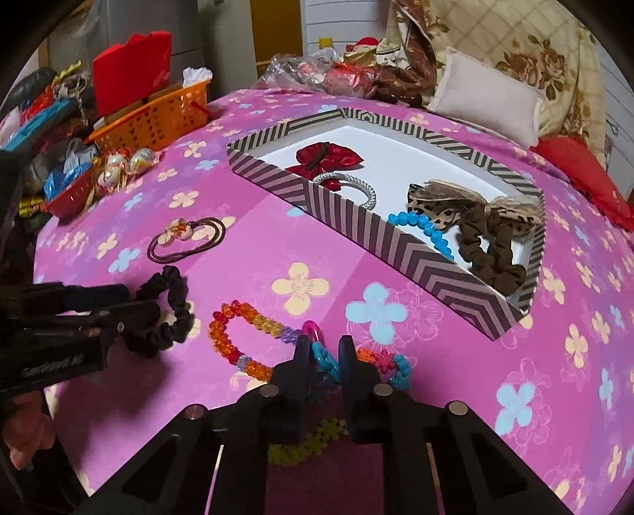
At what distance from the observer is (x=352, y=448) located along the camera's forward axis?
10.2 centimetres

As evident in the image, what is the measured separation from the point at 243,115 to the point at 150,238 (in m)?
0.437

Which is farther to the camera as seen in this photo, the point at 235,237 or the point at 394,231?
the point at 235,237

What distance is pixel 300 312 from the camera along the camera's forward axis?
15.2 centimetres

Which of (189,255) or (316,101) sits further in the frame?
(316,101)

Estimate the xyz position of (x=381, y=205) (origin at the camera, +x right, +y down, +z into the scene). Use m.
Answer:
(0.058, -0.070, 0.214)

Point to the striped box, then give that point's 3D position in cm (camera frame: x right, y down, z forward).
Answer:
[396, 237], at (4.8, -2.8, 14.6)

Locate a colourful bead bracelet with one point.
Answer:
[230,336]

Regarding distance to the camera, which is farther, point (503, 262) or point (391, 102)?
point (391, 102)

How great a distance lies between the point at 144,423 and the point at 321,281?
155mm

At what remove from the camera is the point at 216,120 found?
471 millimetres

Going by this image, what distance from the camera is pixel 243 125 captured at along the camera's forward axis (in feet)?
1.363

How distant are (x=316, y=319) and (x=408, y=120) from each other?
48.5 cm

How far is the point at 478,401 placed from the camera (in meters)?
0.109

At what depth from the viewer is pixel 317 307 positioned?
0.154m

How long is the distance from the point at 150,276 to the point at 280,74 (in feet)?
2.754

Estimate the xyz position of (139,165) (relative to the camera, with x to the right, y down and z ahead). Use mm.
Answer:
(-309, -201, 301)

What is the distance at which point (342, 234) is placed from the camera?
19.3 centimetres

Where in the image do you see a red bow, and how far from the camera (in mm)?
(325, 158), 243 mm

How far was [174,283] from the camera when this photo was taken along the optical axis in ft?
0.517
